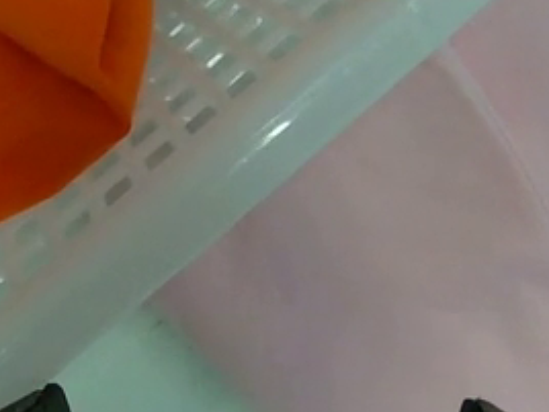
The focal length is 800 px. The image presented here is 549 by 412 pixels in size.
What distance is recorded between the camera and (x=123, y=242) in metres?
0.15

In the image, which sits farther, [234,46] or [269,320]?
[269,320]

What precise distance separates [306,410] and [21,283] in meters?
0.15

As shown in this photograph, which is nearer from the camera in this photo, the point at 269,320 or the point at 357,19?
the point at 357,19

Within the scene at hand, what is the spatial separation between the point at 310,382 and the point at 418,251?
0.06 meters

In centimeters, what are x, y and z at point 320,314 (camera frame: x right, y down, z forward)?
(1.6, 3.7, 27.0)

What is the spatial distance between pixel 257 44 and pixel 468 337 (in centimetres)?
16.2

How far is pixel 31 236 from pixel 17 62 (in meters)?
0.04

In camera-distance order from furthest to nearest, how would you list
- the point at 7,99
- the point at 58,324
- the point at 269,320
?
the point at 269,320 → the point at 7,99 → the point at 58,324

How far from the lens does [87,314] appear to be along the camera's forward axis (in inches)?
5.86

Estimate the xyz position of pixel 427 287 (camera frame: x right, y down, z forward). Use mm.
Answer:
(53, 29, 277)

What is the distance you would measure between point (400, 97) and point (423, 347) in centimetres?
8.8

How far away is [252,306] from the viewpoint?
0.26 metres

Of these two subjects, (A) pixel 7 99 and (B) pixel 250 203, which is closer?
(B) pixel 250 203

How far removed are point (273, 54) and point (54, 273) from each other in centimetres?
5.8

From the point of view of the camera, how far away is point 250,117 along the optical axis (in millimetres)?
147

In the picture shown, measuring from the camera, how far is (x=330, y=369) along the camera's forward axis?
0.28 m

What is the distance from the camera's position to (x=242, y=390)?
270 mm

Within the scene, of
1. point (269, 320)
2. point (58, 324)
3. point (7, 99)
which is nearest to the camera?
point (58, 324)

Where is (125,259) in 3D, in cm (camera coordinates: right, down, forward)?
(-2.7, 1.0, 14.8)

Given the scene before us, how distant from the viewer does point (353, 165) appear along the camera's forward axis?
26.1 centimetres

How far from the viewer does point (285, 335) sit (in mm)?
269

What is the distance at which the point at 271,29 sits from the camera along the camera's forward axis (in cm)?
16.4
